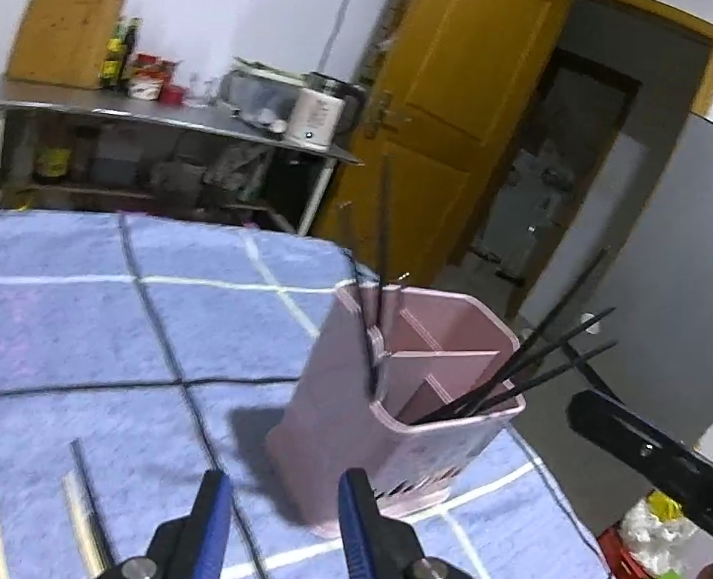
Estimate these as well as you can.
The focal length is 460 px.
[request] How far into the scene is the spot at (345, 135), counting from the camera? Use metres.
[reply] 1.54 m.
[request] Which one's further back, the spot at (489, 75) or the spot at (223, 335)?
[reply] The spot at (489, 75).
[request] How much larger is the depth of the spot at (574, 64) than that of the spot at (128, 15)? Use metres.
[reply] 1.70 m.
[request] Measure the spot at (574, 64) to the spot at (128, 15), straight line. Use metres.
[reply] 3.03 m.
